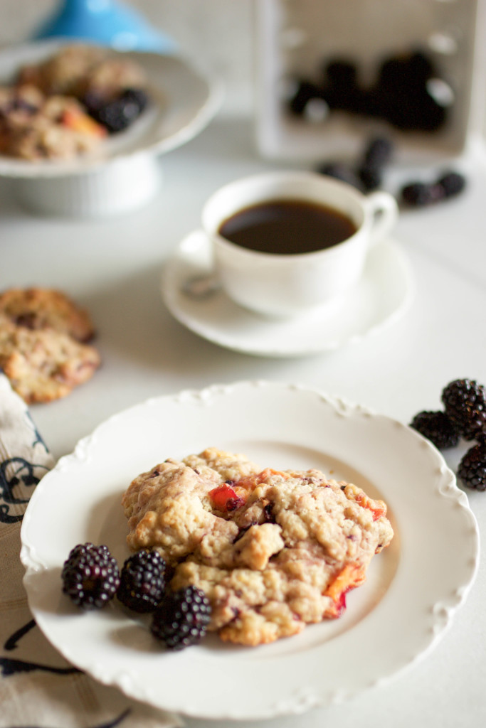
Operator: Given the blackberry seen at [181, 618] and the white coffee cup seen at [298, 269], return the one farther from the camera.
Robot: The white coffee cup
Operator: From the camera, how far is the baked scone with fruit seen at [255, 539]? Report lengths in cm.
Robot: 45cm
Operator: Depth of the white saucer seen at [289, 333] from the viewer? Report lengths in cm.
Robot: 62cm
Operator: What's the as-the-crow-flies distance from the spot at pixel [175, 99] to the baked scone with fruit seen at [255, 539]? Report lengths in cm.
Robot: 42cm
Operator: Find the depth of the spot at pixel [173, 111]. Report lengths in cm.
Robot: 76cm
